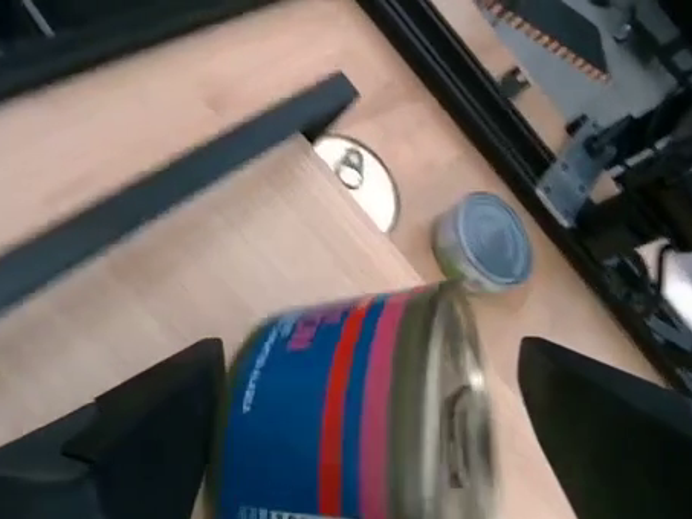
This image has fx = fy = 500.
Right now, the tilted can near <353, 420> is 2.6 centimeters from the gripper tips.
